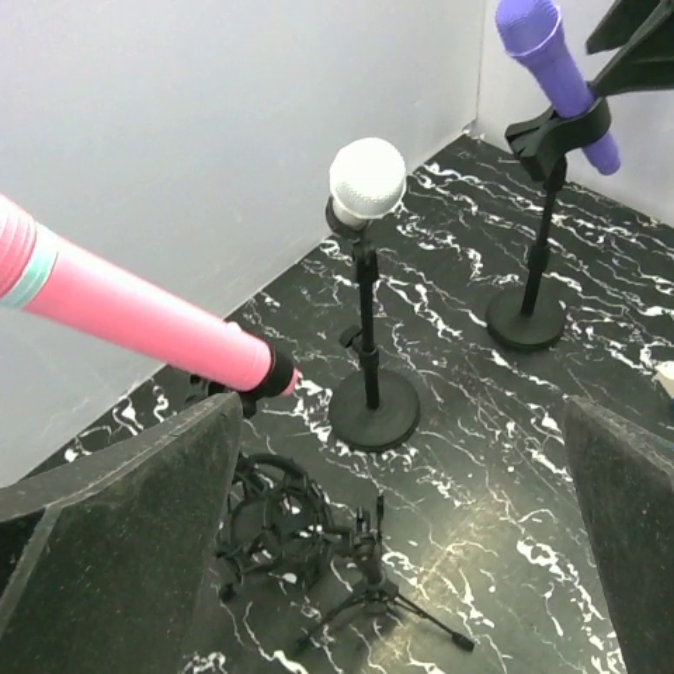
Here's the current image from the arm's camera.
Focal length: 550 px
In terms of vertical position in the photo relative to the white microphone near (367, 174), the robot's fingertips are further down.
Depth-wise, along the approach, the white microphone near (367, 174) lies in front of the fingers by 21cm.
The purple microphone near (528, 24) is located 39cm from the end effector's fingertips.
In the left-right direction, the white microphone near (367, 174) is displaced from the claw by 2cm left.
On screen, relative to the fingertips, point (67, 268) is higher.
